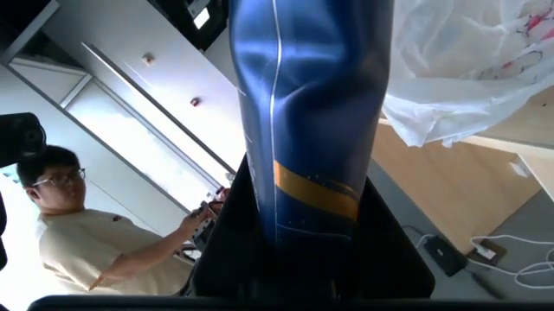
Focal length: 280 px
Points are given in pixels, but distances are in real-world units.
measured distance the spot at pixel column 460, row 196 to the spot at pixel column 505, row 248: 27 centimetres.
Distance (the spot at pixel column 412, row 97, the spot at pixel column 469, row 151): 103 centimetres.
the spot at pixel column 460, row 196 vs the spot at pixel column 412, row 97 nearer camera: The spot at pixel column 412, row 97.
camera depth of the spot at pixel column 469, row 151: 117 centimetres.
the spot at pixel column 389, row 143 range from camera: 110 centimetres.
